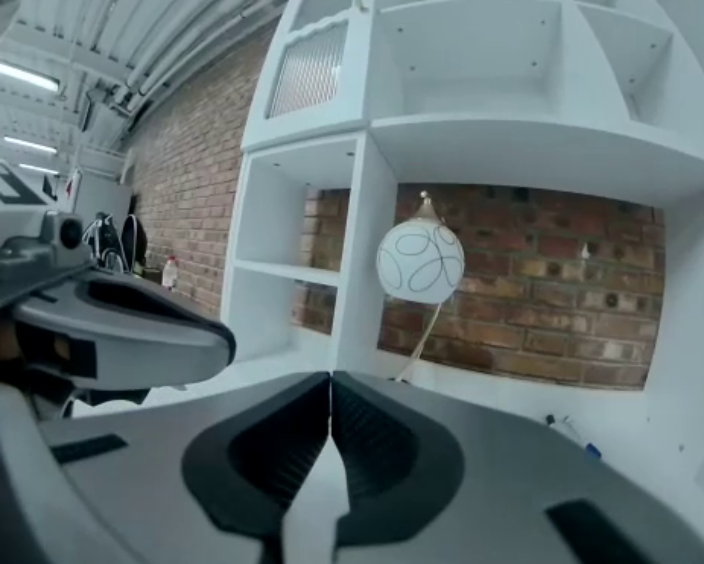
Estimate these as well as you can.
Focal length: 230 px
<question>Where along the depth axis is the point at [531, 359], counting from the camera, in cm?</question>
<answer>approximately 48.0 centimeters</answer>
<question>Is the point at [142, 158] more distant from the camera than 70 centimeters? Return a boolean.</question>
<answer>true</answer>
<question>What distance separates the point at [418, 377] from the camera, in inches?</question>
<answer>approximately 20.4 inches</answer>
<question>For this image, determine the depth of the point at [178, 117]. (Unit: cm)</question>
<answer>approximately 126.5 centimeters</answer>
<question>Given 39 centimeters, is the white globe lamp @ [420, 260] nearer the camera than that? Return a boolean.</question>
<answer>true</answer>
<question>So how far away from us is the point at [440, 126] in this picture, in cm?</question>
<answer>approximately 29.0 centimeters</answer>
